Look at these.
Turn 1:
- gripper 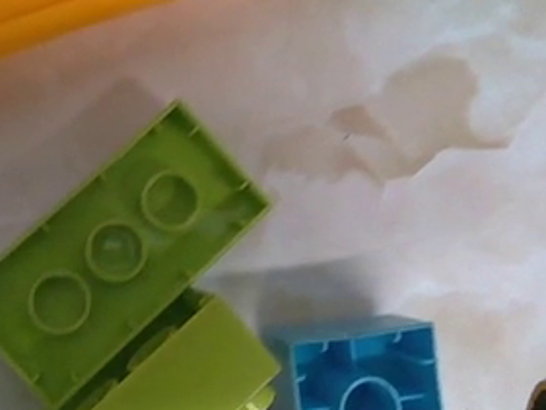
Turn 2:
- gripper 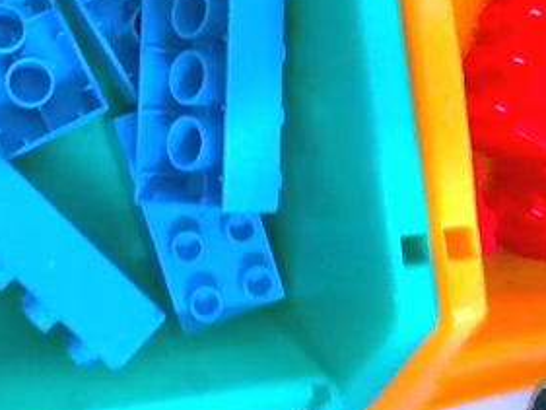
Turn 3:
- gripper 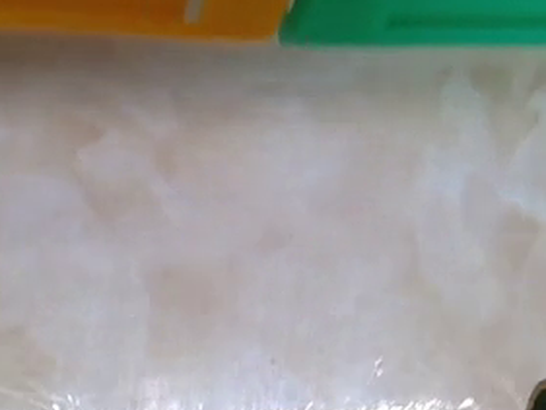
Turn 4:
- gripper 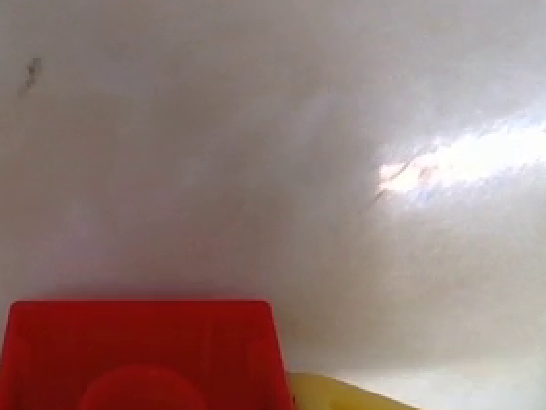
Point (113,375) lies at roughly 3.2 inches from the camera.
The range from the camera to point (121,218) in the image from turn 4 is 3.7 inches.
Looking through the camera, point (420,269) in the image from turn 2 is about 6.8 inches away.
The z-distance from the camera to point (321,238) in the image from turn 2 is 7.9 inches.
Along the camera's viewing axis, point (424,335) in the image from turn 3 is 7.6 inches out.
